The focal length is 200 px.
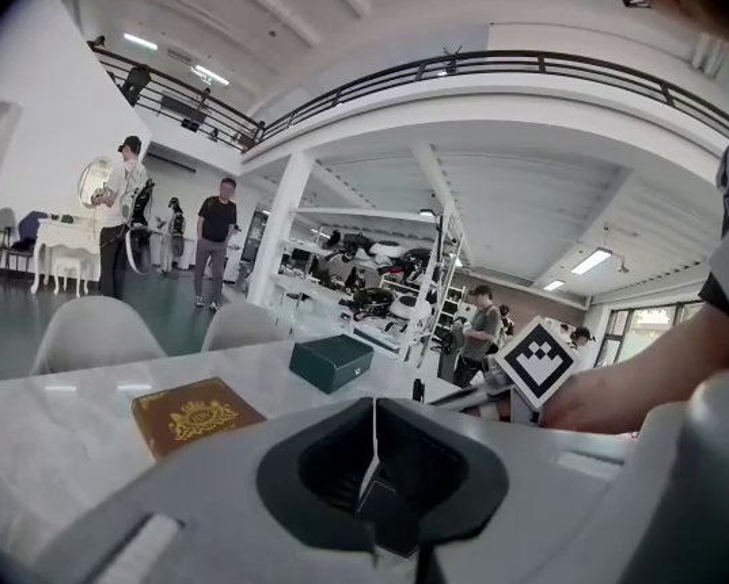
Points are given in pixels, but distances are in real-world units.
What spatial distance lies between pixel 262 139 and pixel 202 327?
4.307 m

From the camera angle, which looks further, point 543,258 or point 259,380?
point 543,258

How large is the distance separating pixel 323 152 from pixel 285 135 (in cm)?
87.9

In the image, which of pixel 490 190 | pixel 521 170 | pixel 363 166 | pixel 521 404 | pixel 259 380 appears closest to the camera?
pixel 521 404

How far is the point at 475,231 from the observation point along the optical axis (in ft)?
12.291

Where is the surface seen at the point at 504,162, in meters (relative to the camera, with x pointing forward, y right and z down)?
(1.731, 1.484, -1.417)

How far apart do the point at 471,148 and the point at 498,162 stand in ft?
1.122

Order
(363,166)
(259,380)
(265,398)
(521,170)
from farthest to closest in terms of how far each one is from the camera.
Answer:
1. (363,166)
2. (521,170)
3. (259,380)
4. (265,398)

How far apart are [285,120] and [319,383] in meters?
5.482

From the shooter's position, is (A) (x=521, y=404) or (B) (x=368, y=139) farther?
(B) (x=368, y=139)

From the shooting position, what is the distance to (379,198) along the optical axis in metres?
3.889

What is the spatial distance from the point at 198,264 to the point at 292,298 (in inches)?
64.68

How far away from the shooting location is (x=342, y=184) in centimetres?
356.5

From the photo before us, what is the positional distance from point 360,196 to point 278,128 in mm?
2314

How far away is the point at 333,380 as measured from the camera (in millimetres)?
476

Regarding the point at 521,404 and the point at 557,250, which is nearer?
the point at 521,404

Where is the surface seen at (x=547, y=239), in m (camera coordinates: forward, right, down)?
(2.732, 3.120, -0.929)

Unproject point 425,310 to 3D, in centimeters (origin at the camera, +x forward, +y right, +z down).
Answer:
(164.0, 50.4, 15.0)

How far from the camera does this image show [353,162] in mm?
2807

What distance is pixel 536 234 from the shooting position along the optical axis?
9.041 ft

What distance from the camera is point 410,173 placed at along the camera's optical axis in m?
2.648

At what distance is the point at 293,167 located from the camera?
2.376m

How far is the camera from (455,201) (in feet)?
9.797
